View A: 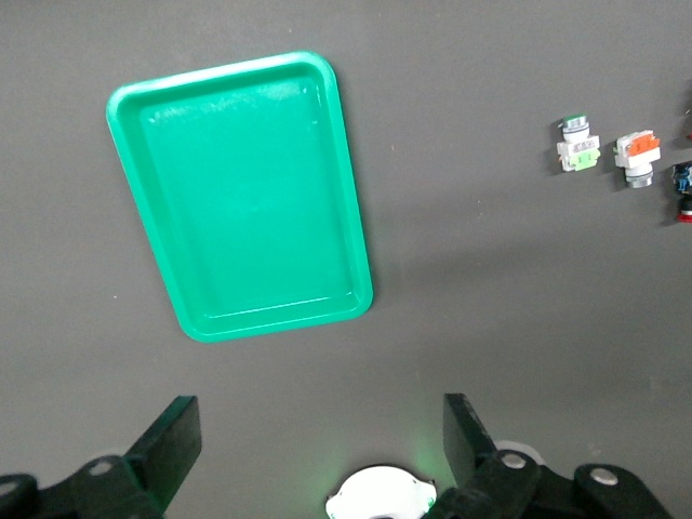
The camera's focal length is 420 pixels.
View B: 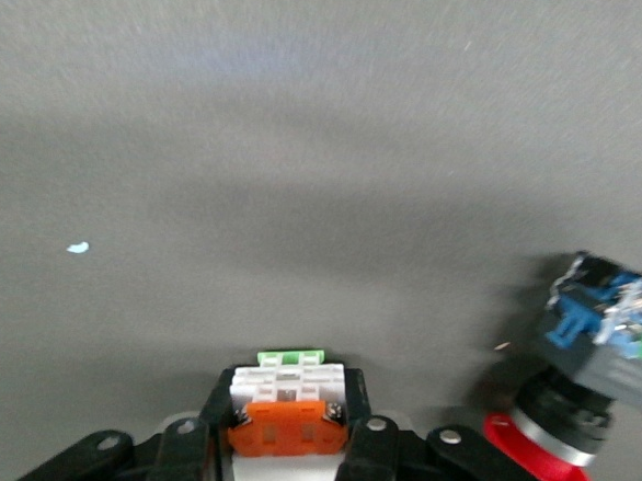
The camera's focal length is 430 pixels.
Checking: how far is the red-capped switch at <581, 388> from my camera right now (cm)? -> approx. 12.9 centimetres
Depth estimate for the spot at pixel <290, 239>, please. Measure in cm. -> approx. 14.4 centimetres
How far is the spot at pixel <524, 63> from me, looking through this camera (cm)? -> approx. 13.0 centimetres
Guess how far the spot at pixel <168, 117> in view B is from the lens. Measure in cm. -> approx. 13.1 centimetres
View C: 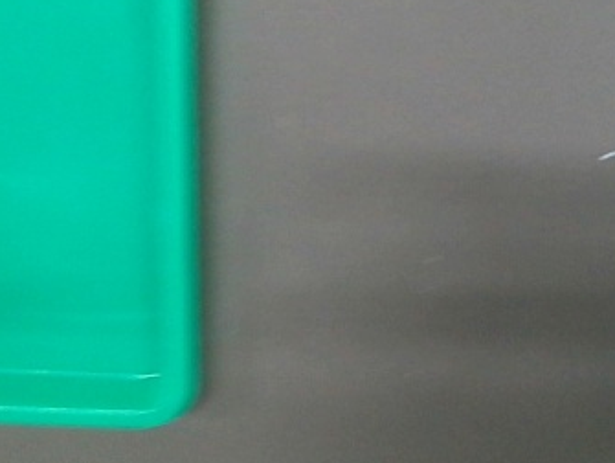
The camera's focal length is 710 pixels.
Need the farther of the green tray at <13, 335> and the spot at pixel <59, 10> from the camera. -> the green tray at <13, 335>
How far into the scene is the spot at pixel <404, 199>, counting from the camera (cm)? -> approx. 45.8 centimetres
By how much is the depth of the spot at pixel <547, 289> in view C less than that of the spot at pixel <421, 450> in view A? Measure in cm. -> 20.5 centimetres
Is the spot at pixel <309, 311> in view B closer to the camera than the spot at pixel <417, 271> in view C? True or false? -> true
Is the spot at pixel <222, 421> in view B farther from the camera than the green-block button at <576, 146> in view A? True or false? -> false
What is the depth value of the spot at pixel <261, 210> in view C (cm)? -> approx. 46.3 centimetres
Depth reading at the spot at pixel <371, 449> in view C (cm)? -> approx. 51.7 centimetres
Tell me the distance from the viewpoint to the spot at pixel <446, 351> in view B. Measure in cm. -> approx. 15.9 centimetres
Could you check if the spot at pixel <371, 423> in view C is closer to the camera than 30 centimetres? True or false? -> false
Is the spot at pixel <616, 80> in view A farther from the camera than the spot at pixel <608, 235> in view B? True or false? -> true
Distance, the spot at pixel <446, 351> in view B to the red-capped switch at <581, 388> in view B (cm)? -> approx. 4.5 centimetres
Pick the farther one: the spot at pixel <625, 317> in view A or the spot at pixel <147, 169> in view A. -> the spot at pixel <625, 317> in view A
